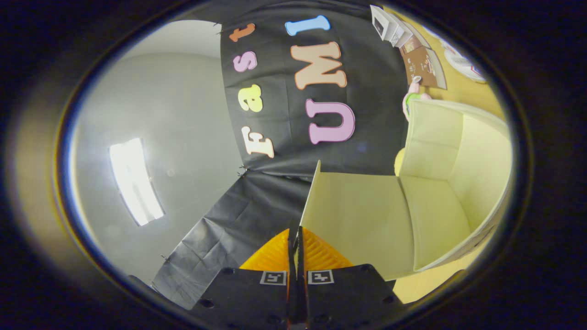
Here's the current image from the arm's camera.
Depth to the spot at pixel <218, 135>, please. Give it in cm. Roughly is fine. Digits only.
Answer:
123
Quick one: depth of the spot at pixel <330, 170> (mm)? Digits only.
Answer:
1073
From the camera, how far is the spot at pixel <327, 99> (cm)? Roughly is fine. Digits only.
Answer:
78
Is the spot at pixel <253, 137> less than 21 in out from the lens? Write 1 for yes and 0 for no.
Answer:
0
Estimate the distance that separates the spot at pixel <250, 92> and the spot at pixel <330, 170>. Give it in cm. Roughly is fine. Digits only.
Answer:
88
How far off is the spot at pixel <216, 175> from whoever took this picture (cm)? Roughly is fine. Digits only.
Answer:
137
